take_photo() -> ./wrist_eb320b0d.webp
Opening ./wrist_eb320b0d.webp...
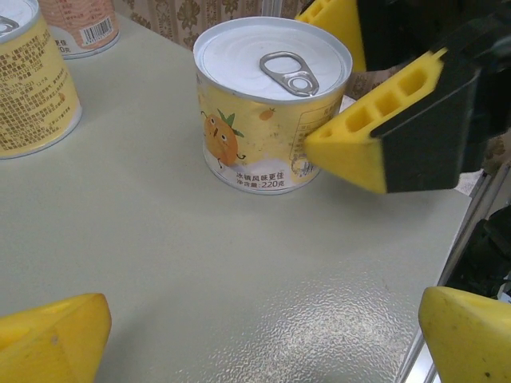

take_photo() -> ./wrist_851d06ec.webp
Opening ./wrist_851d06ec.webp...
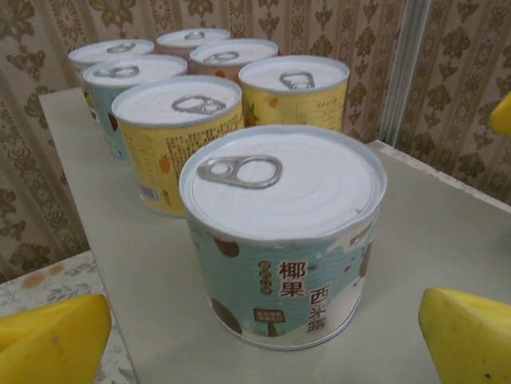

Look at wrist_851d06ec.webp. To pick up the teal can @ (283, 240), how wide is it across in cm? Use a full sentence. The real-world width of the teal can @ (283, 240) is close to 6.8 centimetres.
